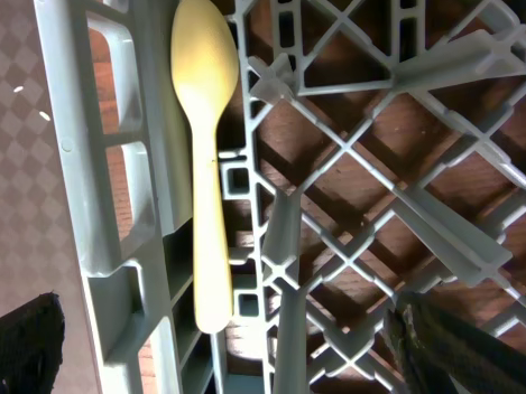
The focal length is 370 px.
* **distance, fingertips to the cream-coloured spoon:** 0.103m
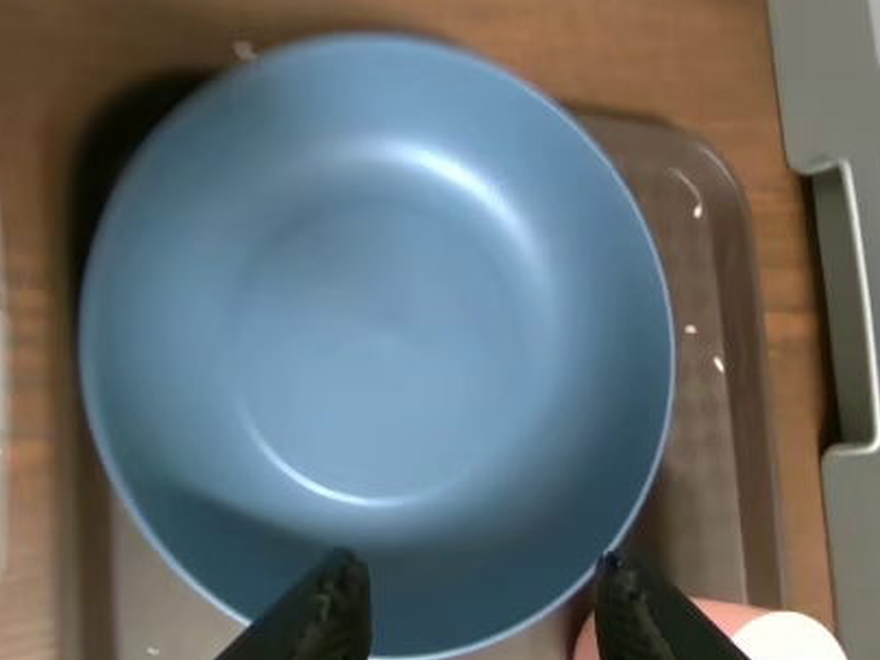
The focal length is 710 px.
* **distance, fingertips to the blue plate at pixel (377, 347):** 0.183m
